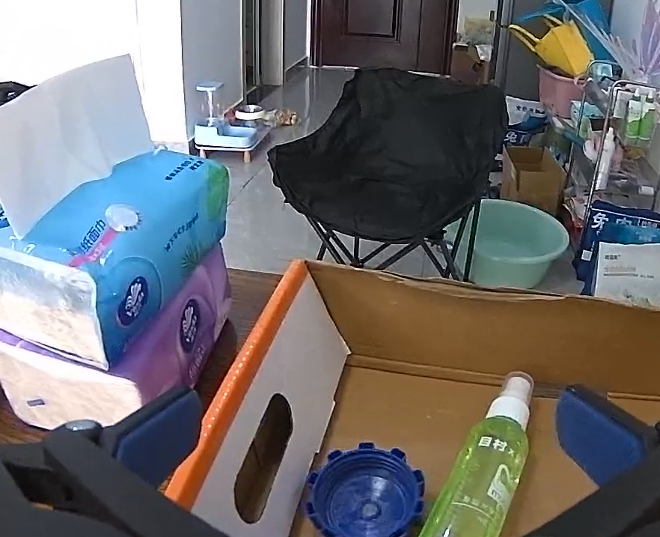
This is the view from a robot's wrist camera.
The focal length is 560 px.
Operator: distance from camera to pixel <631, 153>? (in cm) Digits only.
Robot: 157.8
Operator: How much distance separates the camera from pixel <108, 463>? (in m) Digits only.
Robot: 0.082
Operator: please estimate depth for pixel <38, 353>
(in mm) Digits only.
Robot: 246
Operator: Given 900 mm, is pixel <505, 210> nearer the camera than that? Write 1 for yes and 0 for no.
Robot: 0
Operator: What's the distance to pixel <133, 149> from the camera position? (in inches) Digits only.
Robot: 11.8
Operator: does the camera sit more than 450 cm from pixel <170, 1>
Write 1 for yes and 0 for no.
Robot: 0
